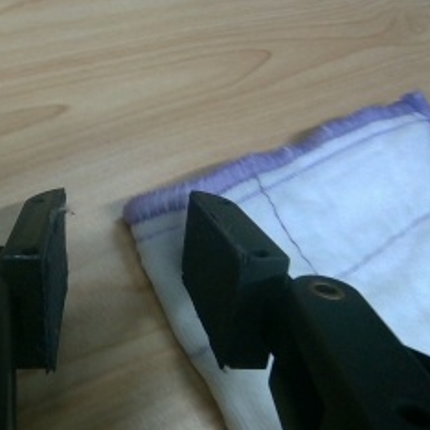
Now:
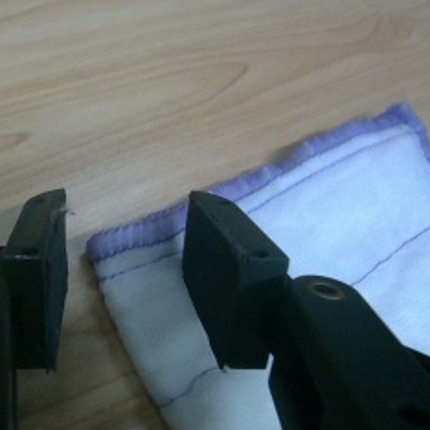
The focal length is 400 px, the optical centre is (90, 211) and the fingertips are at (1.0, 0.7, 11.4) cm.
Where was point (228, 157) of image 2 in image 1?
[253, 136]
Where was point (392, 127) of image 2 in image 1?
[406, 115]
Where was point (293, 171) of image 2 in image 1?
[312, 152]
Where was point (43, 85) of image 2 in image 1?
[79, 61]
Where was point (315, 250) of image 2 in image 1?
[335, 223]
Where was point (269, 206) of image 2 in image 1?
[293, 181]
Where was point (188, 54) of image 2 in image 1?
[214, 39]
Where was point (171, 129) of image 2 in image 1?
[200, 108]
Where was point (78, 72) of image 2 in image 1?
[111, 51]
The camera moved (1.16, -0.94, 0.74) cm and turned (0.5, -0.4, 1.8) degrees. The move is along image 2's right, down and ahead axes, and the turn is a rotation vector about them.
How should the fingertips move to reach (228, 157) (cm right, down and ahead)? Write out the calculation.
Same point in image 1: (253, 136)
Lens distortion: small
Without the rotation = (253, 136) rotated by (-0.5, 0.4, -1.8) degrees = (254, 134)
Parallax in x = 254 − 228 = 26 px
Pixels from centre = 254 − 90 = 164 px
Depth = (focal length × move right − pixels from centre × move ahead) ÷ parallax = (400 × 1.16 − 164 × 0.74) ÷ 26 = (464 − 121.36) ÷ 26 = 342.64 ÷ 26 = 13.2 cm
Right of the camera = (x − centre x) × depth ÷ focal length = (228 − 90) × 13.2 ÷ 400 = 4.6 cm
Down from the camera = (y − centre y) × depth ÷ focal length = (157 − 211) × 13.2 ÷ 400 = -1.8 cm
From the fingertips = (right, down, depth) − fingertips = (4.6, -1.8, 13.2) − (1.0, 0.7, 11.4) = (3.6, -2.5, 1.8) cm
If I closed now, would that point be between the fingertips? no
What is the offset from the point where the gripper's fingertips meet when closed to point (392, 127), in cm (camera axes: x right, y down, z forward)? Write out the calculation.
Same point in image 1: (406, 115)
Lens distortion: small
Without the rotation = (406, 115) rotated by (-0.5, 0.4, -1.8) degrees = (407, 108)
Parallax in y = 108 − 127 = -19 px
Pixels from centre = 108 − 211 = -103 px
Depth = (focal length × move down − pixels from centre × move ahead) ÷ parallax = (400 × (-0.94) − (-103) × 0.74) ÷ (-19) = (-376 − (-76.22)) ÷ (-19) = -299.78 ÷ (-19) = 15.8 cm
Right of the camera ≈ 12.1 cm
Down from the camera ≈ -3.4 cm
From the fingertips = (right, down, depth) − fingertips = (12.1, -3.4, 15.8) − (1.0, 0.7, 11.4) = (11.1, -4.1, 4.4) cm
If I closed now, would that point be between the fingertips? no
